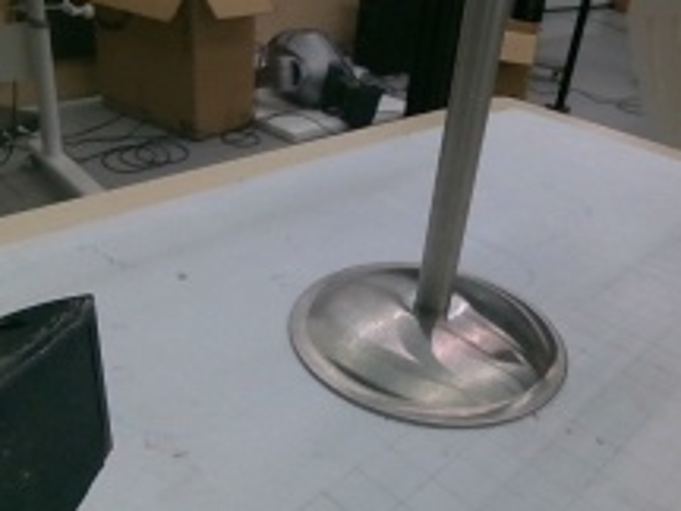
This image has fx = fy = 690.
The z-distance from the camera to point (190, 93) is 2.22 m.
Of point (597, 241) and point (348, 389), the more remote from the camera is point (597, 241).
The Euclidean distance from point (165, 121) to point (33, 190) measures 0.59 m.
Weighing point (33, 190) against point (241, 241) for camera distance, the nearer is point (241, 241).
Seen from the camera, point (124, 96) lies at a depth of 2.42 m.
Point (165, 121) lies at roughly 2.34 m from the camera.
